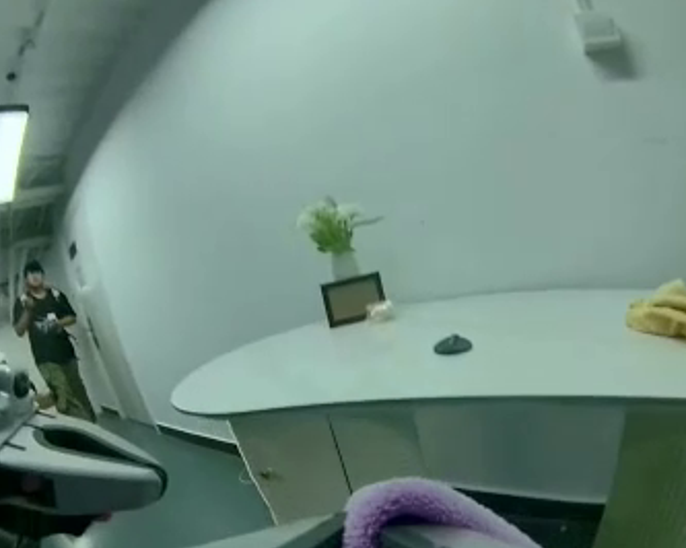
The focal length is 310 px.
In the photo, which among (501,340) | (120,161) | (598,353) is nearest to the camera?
(598,353)

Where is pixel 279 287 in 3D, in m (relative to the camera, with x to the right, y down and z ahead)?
(-0.238, 0.045, 1.167)

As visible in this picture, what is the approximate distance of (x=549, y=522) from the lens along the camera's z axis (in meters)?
0.661

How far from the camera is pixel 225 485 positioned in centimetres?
128.3

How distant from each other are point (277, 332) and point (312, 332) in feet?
1.549

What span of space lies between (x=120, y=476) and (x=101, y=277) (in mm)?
2771

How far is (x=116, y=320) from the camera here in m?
2.201

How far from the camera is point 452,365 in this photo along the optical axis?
356mm

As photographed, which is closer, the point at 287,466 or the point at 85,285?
the point at 287,466

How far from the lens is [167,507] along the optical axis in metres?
1.163

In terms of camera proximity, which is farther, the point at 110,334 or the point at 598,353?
the point at 110,334

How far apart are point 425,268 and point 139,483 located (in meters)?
0.808

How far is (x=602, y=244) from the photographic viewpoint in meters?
0.607

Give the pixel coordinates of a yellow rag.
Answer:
(678,314)

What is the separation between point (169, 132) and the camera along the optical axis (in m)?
1.425

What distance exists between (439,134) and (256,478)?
2.922 feet

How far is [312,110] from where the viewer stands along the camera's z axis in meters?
0.987

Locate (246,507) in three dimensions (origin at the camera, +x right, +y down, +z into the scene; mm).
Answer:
(-456, 1000, 1086)
